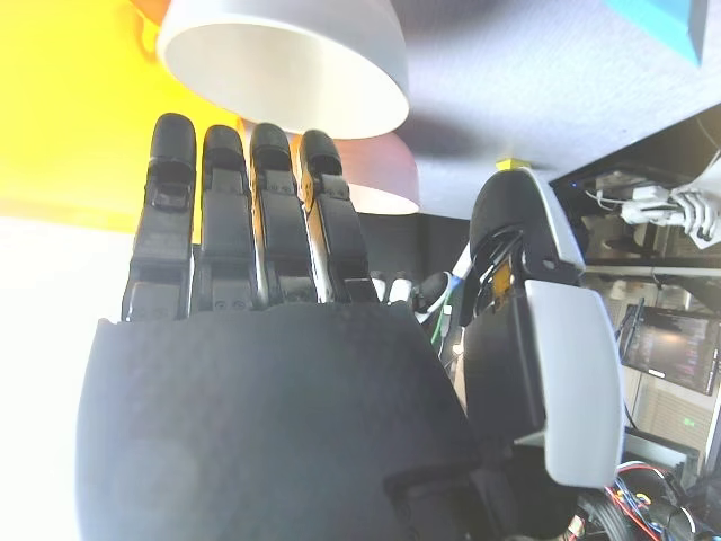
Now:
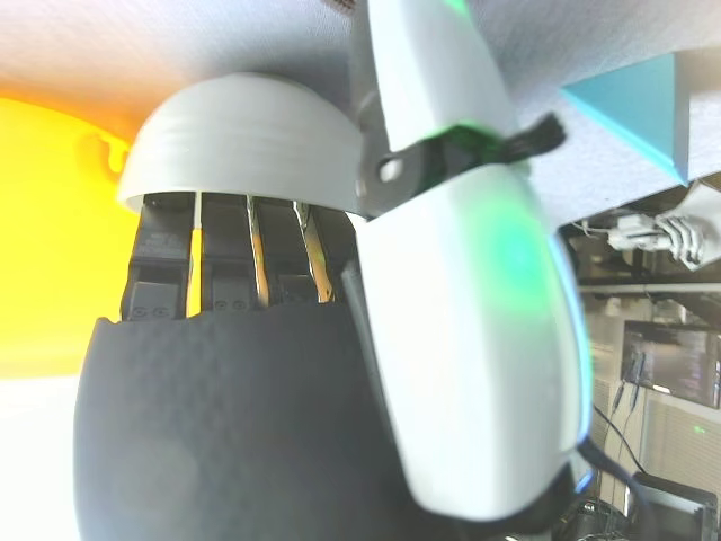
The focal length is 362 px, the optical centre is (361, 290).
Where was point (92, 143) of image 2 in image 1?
[129, 13]
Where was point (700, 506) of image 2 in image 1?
[682, 456]
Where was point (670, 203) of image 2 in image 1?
[688, 176]
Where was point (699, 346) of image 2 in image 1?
[698, 333]
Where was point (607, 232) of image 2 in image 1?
[621, 204]
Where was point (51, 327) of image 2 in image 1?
[84, 181]
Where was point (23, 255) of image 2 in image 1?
[61, 108]
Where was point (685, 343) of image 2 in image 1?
[686, 329]
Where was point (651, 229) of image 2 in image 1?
[666, 202]
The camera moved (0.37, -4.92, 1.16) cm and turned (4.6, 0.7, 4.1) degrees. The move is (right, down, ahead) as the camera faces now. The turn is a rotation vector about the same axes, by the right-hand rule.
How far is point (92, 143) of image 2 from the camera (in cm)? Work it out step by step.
Match in image 1: (129, 13)
Lens distortion: too large to triangulate
Depth ≈ 19.4 cm
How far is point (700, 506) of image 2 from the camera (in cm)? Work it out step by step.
Match in image 1: (682, 456)
Lens distortion: too large to triangulate
Depth ≈ 42.4 cm
